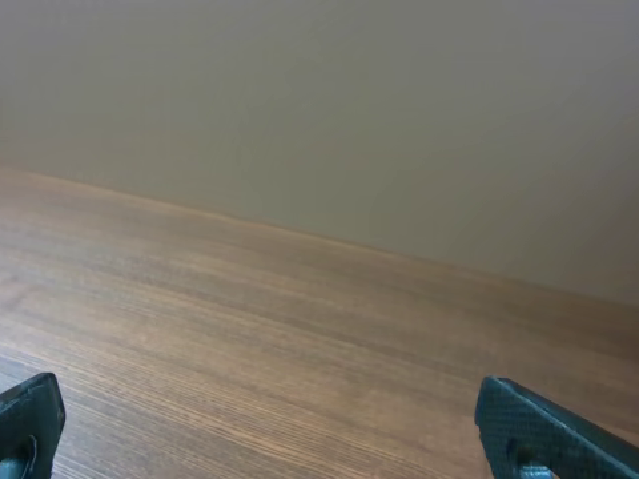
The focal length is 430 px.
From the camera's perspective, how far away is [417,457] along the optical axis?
1.037 ft

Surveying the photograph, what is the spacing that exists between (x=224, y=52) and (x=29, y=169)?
44.0 cm

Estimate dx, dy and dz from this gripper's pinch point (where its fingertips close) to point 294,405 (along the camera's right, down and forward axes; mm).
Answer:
(-11, 96, 246)

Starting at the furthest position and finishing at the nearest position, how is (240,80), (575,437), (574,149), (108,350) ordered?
(240,80) → (574,149) → (108,350) → (575,437)

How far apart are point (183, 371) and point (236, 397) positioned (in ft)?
0.173

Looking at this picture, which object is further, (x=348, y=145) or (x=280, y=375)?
(x=348, y=145)

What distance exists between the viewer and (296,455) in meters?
0.299

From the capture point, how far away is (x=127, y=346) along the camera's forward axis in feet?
1.208

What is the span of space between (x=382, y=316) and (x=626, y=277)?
0.327 metres

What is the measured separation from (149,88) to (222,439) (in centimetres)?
51.2

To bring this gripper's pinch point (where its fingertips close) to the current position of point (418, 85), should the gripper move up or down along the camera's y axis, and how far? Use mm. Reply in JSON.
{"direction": "up", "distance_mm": 220}

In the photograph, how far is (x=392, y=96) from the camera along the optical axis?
0.544 m

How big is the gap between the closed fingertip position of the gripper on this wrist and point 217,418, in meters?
0.251

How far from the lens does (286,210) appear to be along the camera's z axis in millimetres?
640

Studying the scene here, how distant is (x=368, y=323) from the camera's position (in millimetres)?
458

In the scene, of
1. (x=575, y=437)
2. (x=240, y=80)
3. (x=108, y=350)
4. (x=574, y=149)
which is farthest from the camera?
(x=240, y=80)

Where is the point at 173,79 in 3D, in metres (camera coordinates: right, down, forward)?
(-0.208, -0.229, 0.597)

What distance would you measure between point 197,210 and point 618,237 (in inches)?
22.22

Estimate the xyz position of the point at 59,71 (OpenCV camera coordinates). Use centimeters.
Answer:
(-40.6, -26.3, 63.4)

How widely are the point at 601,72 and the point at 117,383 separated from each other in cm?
56.9

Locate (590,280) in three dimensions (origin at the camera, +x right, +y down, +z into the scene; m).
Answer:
(0.343, 0.052, 0.580)

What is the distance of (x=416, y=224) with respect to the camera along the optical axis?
1.979ft

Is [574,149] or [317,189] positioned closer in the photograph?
[574,149]

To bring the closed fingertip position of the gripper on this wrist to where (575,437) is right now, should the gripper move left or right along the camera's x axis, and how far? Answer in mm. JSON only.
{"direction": "right", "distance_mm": 49}

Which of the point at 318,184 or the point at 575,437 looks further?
the point at 318,184

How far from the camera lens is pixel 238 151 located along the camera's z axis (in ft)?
2.031

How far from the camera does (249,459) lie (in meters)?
0.289
